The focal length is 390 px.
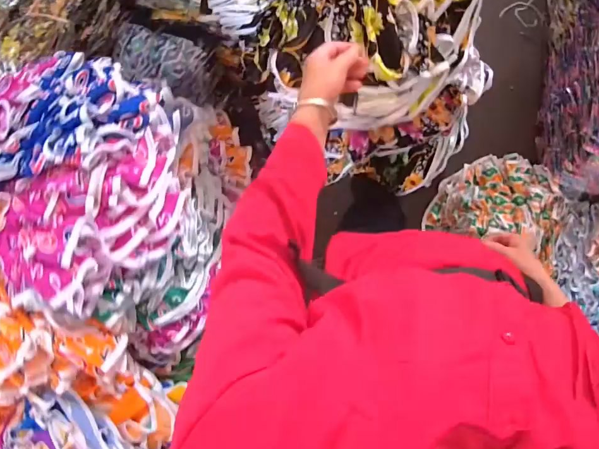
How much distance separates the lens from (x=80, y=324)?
511 mm

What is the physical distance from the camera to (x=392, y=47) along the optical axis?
22.59 inches

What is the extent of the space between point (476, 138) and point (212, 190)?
2.967 ft

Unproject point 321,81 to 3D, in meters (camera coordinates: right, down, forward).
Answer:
(0.026, -0.169, 0.439)

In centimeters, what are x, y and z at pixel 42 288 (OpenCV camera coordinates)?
(-35.2, 9.7, 44.7)

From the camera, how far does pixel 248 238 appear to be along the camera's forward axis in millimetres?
368

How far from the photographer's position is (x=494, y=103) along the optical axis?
1.169 m

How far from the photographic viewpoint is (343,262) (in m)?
0.472

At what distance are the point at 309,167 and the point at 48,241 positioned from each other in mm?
359

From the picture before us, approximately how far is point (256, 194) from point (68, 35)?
70.9cm

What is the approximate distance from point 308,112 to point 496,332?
0.987 ft

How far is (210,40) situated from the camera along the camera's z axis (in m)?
0.899

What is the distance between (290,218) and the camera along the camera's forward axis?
0.385 metres

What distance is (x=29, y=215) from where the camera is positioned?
46.2 centimetres

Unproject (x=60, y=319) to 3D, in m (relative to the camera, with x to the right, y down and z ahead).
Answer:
(-0.347, 0.147, 0.478)

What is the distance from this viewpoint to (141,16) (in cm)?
85.7
